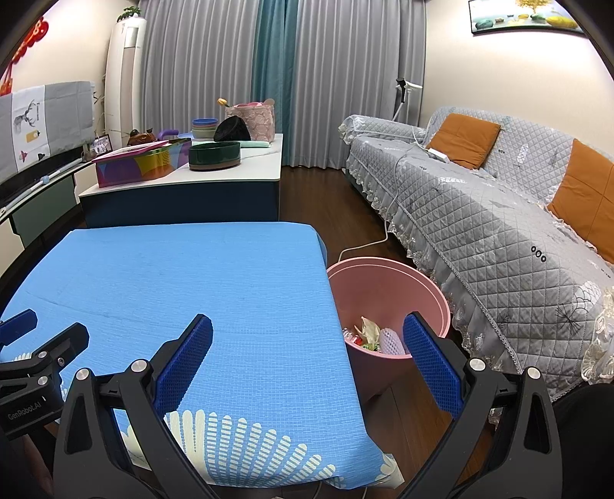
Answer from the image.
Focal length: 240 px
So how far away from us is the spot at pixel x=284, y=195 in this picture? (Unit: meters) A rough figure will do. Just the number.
1.60
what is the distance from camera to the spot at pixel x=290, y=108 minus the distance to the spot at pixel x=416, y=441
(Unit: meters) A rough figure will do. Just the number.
1.58
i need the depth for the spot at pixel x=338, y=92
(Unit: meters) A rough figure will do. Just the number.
1.88
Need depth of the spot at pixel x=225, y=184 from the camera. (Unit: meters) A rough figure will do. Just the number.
0.47
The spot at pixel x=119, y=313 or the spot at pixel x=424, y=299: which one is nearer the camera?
spot at pixel x=119, y=313
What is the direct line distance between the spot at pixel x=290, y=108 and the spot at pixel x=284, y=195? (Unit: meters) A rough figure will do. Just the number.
1.04
